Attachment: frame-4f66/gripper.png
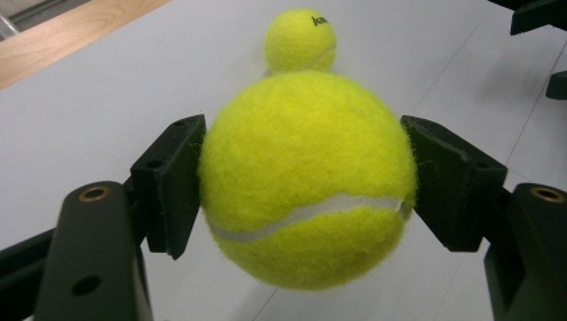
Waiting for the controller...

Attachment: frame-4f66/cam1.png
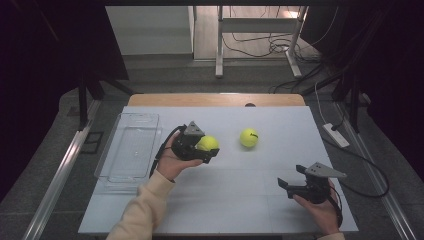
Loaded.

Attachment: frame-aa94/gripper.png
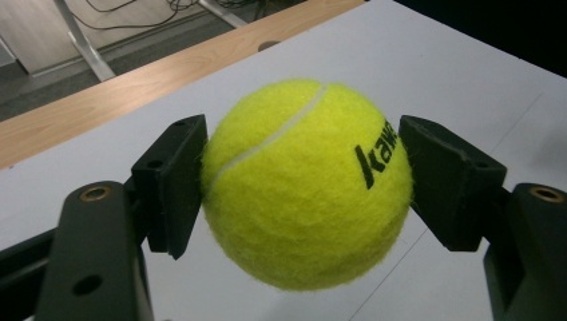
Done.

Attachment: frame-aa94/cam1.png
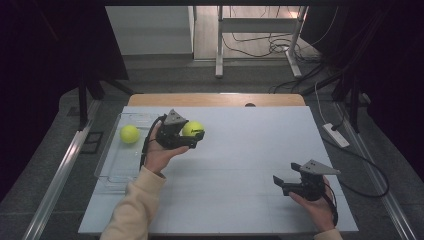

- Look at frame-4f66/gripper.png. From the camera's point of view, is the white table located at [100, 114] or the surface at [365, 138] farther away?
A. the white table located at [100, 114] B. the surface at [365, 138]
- A. the white table located at [100, 114]
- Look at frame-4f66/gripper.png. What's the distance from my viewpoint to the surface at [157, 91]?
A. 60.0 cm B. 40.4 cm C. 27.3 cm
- C. 27.3 cm
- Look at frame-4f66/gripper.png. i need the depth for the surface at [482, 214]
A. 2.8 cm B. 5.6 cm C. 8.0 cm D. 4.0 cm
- C. 8.0 cm
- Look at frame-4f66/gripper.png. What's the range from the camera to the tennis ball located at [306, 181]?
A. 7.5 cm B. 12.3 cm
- A. 7.5 cm
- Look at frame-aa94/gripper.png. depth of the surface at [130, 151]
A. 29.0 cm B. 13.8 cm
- A. 29.0 cm
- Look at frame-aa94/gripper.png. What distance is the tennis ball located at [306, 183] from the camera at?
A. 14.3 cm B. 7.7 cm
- B. 7.7 cm
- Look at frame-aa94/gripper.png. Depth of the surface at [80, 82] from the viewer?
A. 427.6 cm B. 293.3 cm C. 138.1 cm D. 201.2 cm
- C. 138.1 cm
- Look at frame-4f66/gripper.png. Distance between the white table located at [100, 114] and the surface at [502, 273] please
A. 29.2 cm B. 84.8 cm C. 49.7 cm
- A. 29.2 cm
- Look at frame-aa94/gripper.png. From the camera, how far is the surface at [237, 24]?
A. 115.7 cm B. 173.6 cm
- B. 173.6 cm
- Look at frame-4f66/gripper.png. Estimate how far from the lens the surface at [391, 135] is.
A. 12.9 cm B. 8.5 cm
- B. 8.5 cm
